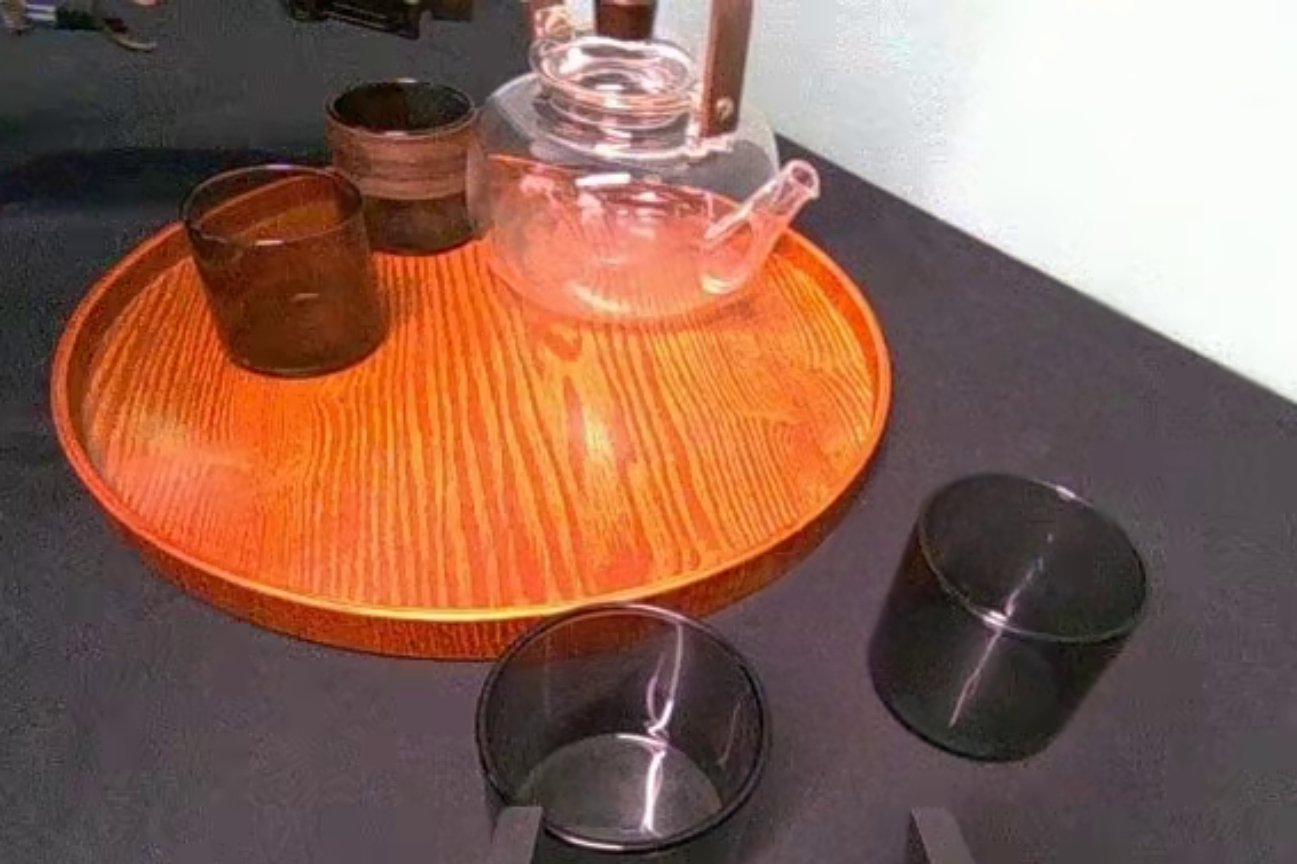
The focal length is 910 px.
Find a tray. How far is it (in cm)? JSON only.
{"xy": [459, 484], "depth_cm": 32.7}
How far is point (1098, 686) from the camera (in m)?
0.290
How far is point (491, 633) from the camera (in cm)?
27.0
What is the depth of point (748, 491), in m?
0.337
